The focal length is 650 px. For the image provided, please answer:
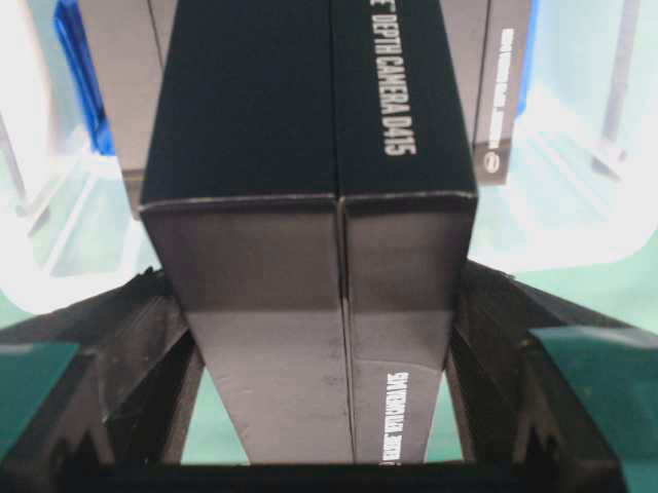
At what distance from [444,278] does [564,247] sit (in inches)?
9.17

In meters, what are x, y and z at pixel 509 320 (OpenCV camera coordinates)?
(0.032, 0.013, 0.108)

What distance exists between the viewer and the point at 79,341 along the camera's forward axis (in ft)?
0.33

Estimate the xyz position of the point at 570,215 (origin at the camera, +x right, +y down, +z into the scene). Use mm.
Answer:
(133, -14, 347)

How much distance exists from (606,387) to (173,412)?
8.2cm

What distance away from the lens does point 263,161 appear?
0.10 m

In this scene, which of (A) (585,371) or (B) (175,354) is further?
(B) (175,354)

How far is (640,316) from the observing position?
0.56 meters

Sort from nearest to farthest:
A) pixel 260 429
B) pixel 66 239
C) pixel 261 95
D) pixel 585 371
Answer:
pixel 585 371, pixel 261 95, pixel 260 429, pixel 66 239

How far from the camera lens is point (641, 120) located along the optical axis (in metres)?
0.31

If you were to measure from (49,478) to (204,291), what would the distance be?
4.0 centimetres

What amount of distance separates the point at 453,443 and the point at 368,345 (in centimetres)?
53.5

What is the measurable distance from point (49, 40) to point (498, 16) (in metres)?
0.23

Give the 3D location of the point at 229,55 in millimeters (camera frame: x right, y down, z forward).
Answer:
(-16, -34, 119)

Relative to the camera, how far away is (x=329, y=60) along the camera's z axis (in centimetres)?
11.7

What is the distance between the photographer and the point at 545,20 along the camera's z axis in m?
0.40

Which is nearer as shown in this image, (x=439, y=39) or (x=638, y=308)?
(x=439, y=39)

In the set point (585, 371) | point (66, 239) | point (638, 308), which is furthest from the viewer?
point (638, 308)

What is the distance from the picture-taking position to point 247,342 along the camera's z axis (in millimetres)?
129

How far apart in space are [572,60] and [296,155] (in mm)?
323

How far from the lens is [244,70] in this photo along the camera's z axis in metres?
0.12

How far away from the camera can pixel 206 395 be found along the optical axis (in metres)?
0.57

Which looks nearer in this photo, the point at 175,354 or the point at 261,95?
the point at 261,95
